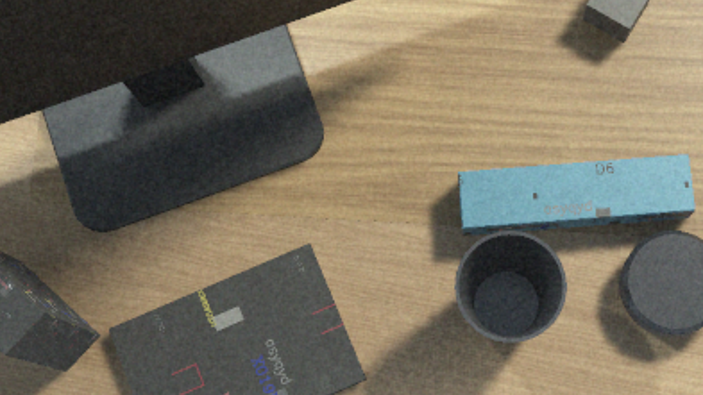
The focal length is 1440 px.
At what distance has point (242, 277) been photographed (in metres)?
1.205

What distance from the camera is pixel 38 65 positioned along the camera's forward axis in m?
1.041

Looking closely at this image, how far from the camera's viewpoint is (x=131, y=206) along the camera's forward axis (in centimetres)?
122.6

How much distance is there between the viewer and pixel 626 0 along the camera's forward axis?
1196 millimetres

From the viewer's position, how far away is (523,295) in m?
1.193

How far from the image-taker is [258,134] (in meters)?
1.230

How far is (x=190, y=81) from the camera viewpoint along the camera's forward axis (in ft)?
3.992

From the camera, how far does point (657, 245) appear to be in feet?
3.809
